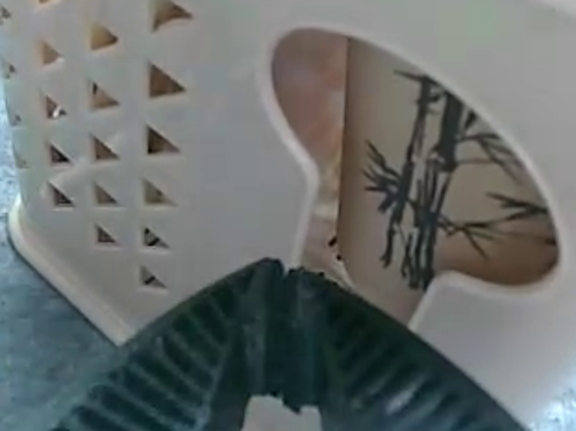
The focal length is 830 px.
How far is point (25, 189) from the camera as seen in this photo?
0.21 metres

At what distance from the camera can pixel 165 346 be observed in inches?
3.90

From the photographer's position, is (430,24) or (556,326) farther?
(556,326)

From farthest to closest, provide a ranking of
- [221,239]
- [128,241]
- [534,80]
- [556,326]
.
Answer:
[128,241], [221,239], [556,326], [534,80]

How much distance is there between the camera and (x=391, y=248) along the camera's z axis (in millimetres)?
133

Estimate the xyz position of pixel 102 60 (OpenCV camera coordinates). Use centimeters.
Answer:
(-3.3, -2.8, 14.9)

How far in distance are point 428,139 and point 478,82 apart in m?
0.02

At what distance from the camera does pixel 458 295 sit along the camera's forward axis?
0.12 m

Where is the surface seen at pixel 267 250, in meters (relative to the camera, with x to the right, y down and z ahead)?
(-0.004, 0.006, 0.149)

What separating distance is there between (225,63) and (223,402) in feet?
0.17

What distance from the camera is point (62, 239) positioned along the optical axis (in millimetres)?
213

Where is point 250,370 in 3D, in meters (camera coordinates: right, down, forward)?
(-0.004, 0.019, 0.104)

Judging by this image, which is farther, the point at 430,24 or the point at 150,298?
the point at 150,298

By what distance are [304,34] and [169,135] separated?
43 millimetres

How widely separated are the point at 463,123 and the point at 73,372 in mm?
141

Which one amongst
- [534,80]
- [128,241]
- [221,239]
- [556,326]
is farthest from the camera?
[128,241]

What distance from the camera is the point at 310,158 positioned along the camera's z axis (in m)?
0.13

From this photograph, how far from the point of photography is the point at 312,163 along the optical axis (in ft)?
0.42

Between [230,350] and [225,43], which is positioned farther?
[225,43]

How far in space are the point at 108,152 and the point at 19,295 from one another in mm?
67

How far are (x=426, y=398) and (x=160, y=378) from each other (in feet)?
0.10

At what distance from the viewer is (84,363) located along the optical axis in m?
0.21

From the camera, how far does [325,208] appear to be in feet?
0.45
